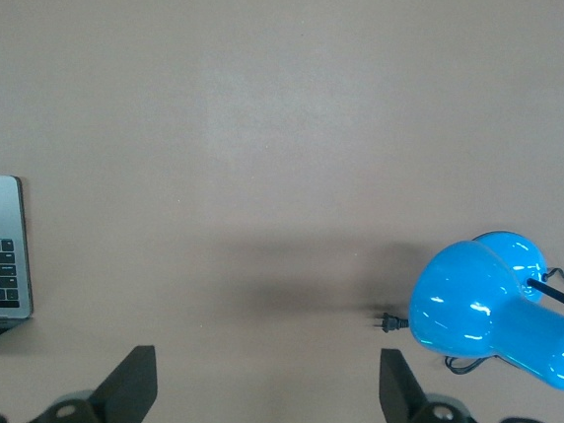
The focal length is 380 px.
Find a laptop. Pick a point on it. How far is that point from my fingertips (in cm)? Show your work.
Where the fingertips would meet: pixel (272, 357), depth: about 16.4 cm
Laptop: pixel (4, 268), depth: about 55.0 cm
Forward = object depth - fingertip depth = 55.0 - 16.4 = 38.6 cm
Right of the fingertips: about -41.6 cm
Down from the fingertips: about 1.4 cm
Straight-line distance = sqrt(forward^2 + right^2 + down^2) = sqrt(38.6^2 + (-41.6)^2 + 1.4^2) = 56.8 cm
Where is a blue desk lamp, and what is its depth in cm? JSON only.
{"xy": [475, 308], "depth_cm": 32.5}
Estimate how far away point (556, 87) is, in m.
0.526
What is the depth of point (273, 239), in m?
0.556
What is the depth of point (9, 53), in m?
0.516
